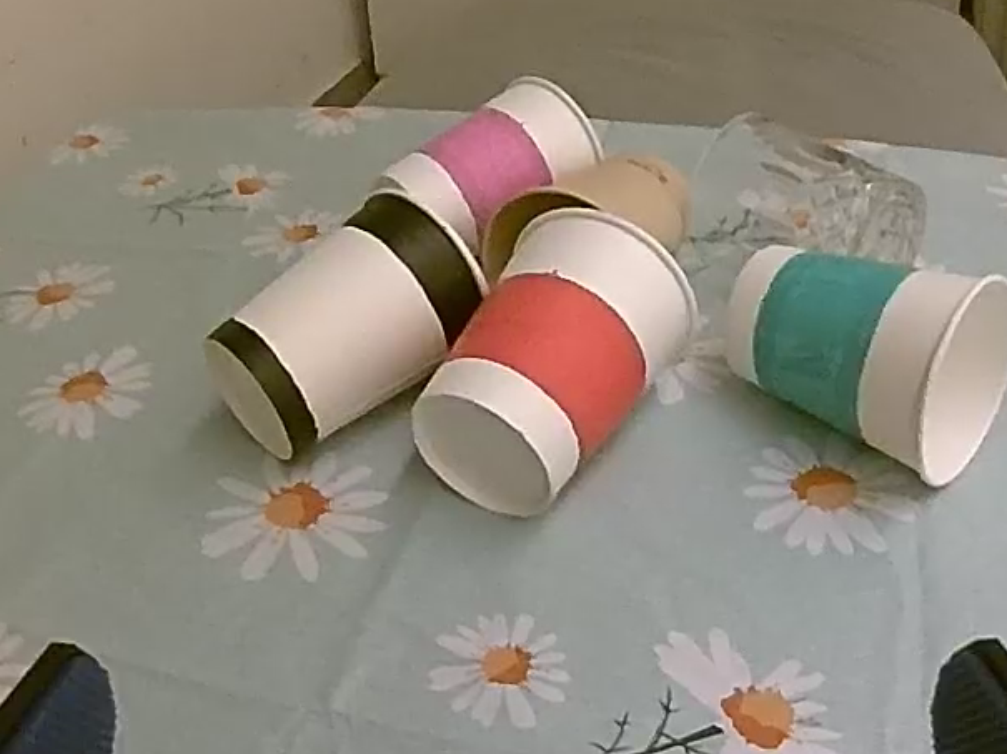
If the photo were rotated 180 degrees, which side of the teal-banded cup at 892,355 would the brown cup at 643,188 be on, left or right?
right
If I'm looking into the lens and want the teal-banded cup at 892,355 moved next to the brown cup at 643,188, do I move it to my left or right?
right
